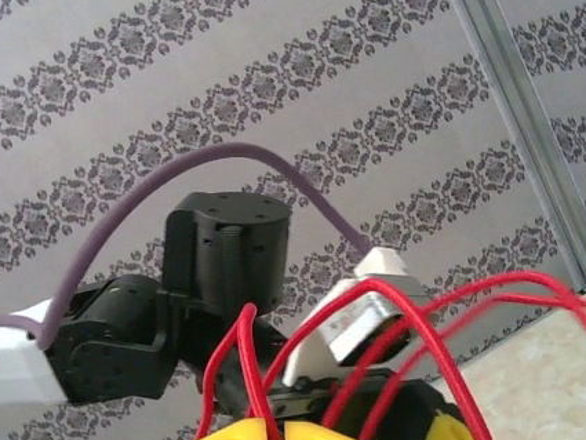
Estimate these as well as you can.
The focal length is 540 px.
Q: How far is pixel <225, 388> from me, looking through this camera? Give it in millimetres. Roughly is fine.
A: 299mm
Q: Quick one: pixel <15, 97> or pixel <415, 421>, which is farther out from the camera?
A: pixel <15, 97>
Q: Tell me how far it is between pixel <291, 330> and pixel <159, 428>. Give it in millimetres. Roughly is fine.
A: 248mm
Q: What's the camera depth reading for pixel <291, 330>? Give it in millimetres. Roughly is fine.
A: 803mm
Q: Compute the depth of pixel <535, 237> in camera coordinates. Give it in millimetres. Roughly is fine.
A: 843mm
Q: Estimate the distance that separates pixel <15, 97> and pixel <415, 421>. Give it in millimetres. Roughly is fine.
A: 637mm
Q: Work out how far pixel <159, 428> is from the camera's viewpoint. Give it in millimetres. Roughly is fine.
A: 790mm
